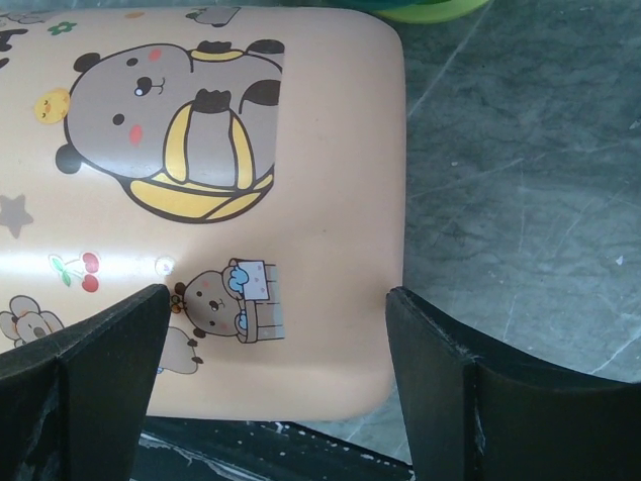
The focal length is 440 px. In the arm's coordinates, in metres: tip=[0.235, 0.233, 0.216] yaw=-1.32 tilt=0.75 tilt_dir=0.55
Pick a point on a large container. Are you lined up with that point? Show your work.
Large container: at (118, 151)
Where the gripper would land if lowered vertically: (278, 295)
Offset right in the picture ≈ -0.055 m
Offset up in the picture ≈ 0.049 m
Picture right, in the arm's axes = (cos(yaw), sin(yaw)) = (cos(-1.32), sin(-1.32)) = (0.248, -0.969)
Picture up, in the arm's axes = (-sin(yaw), cos(yaw)) = (0.969, 0.248)
Move = offset right · picture right + offset up · picture up = -0.055 · (0.248, -0.969) + 0.049 · (0.969, 0.248) = (0.034, 0.065) m
Target = tip + move = (0.235, 0.233) + (0.034, 0.065) = (0.269, 0.298) m
Distance to move = √(0.034² + 0.065²) = 0.073 m
Lined up (within 0.02 m)? 0.073 ≥ 0.02, so no
